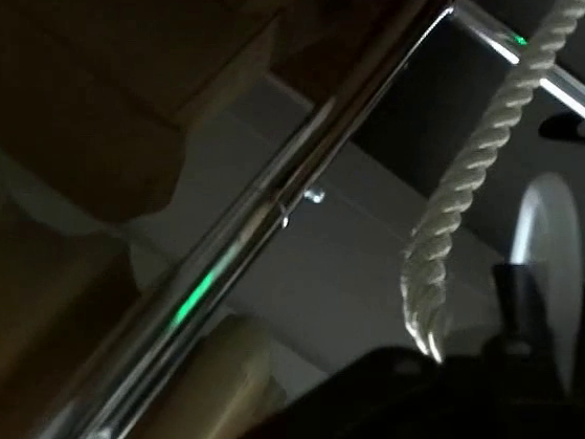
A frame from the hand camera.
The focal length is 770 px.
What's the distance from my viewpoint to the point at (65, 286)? 111.6 centimeters
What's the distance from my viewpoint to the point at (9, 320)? 108.3 centimeters
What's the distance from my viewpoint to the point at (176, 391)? 109.0 centimeters
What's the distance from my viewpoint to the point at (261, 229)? 35.0 centimeters
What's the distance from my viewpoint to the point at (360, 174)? 167.1 centimeters
